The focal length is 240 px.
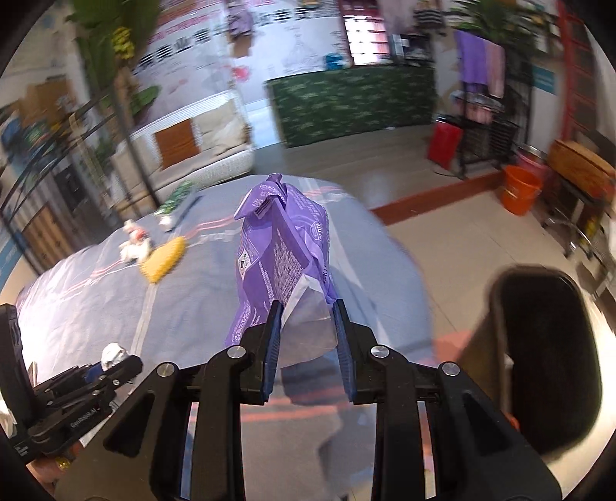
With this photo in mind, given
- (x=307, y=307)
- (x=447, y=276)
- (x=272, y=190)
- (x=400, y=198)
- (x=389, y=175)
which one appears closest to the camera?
(x=307, y=307)

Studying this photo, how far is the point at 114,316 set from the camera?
0.297 m

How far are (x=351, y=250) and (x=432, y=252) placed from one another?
0.956 m

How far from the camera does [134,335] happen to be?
26.2cm

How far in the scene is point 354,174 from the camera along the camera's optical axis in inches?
60.08

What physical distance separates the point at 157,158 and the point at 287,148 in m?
1.255

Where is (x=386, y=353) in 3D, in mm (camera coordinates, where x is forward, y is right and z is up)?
(76, 28, -37)

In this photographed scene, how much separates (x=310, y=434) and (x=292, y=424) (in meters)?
0.018

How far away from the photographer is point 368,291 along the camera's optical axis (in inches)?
9.63

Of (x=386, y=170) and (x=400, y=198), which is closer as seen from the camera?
(x=400, y=198)

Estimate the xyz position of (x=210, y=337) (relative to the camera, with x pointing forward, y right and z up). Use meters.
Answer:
(0.243, -0.115, -0.101)

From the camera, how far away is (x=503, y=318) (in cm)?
21.6

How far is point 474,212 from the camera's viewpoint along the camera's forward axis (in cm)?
122.5

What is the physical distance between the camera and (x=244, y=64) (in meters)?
1.840

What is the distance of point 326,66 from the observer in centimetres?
202.5

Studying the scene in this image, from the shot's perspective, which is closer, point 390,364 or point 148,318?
point 390,364

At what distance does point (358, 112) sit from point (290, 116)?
67.9 cm

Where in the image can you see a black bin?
(547, 355)
